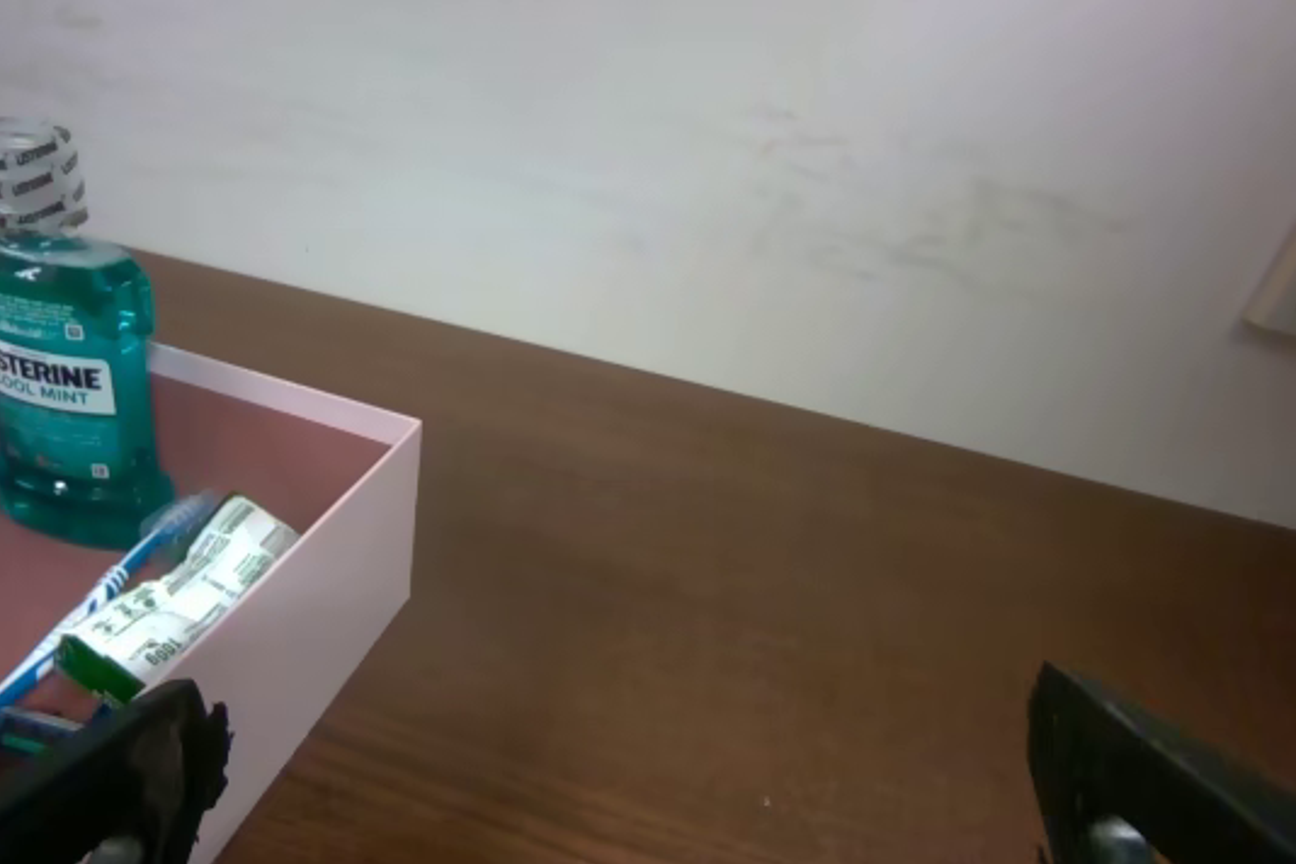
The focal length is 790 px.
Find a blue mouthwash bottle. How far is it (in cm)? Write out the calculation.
Location: (49, 290)
Edges: (7, 120), (111, 546)
Apparent span = √((111 − 7)² + (546 − 120)²) = 439 px
Actual span ≈ 17.5 cm
Depth = focal length × actual span / apparent span = 790 × 17.5 / 439 = 31.5 cm
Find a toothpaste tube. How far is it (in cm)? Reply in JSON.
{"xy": [120, 651], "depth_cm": 25.7}
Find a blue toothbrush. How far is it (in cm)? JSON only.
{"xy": [185, 518], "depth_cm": 33.7}
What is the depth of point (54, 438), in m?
0.321
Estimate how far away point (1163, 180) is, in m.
0.508
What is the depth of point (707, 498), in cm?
48.0
